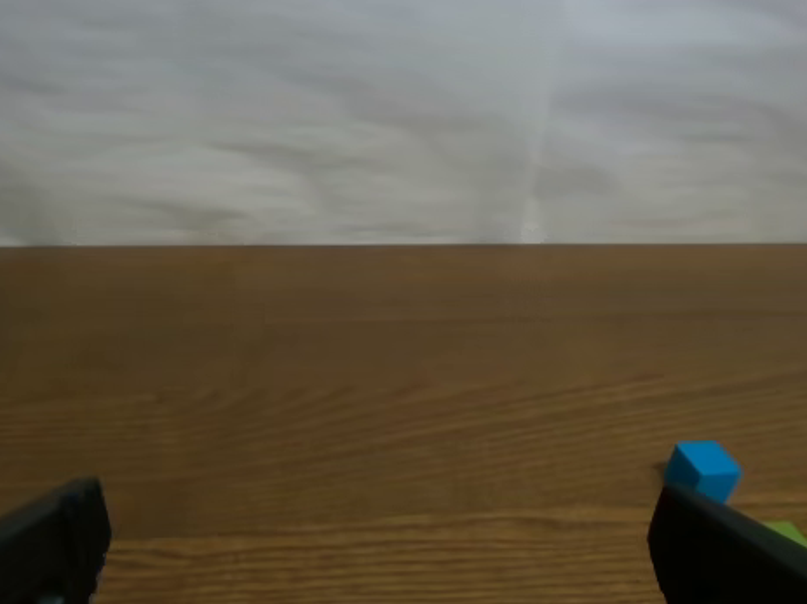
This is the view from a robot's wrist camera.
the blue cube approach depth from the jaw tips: 18.6 cm
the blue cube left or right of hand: right
